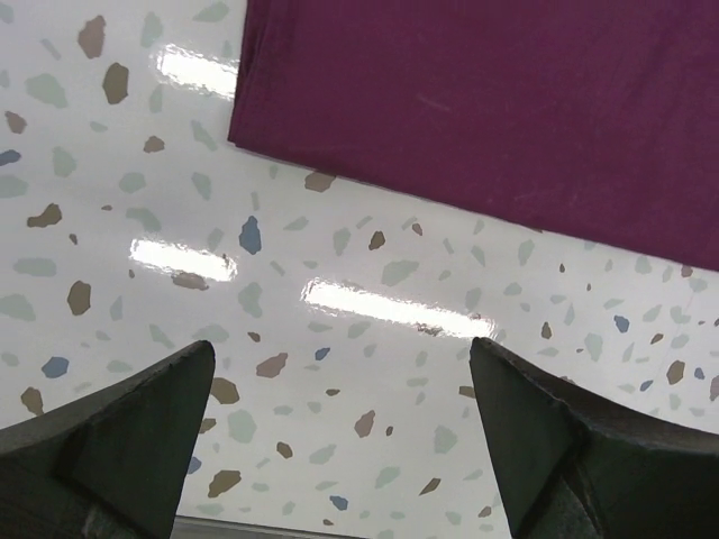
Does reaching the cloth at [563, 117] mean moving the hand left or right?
right
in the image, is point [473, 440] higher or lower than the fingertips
lower
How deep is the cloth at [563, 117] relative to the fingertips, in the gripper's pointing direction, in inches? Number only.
6.4
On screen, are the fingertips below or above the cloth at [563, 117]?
below
